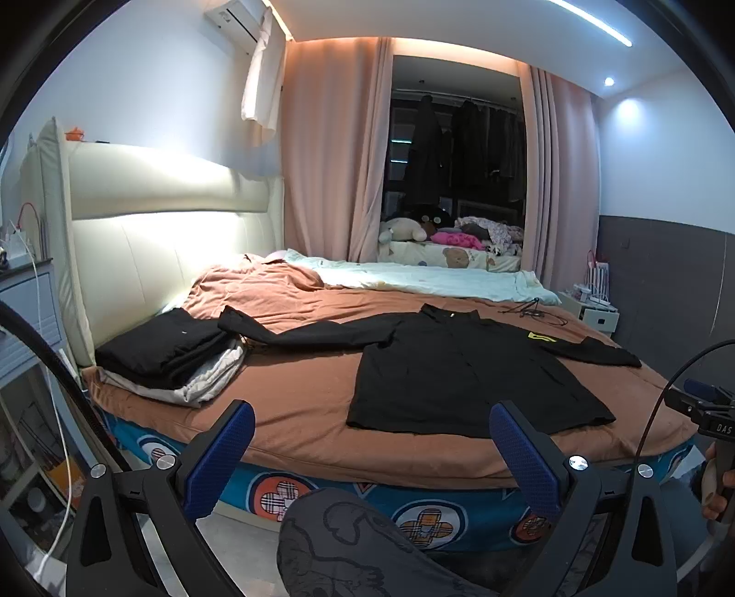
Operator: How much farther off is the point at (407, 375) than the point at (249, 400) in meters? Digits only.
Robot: 0.122
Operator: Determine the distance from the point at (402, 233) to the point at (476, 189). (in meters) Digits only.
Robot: 0.951
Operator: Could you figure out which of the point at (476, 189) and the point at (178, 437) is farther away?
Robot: point at (476, 189)
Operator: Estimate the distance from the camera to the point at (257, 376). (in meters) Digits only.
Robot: 0.569
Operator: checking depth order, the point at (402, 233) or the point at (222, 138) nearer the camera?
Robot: point at (222, 138)
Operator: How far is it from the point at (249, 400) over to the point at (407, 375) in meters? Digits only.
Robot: 0.334
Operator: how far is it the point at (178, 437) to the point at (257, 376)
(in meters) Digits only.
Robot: 0.225
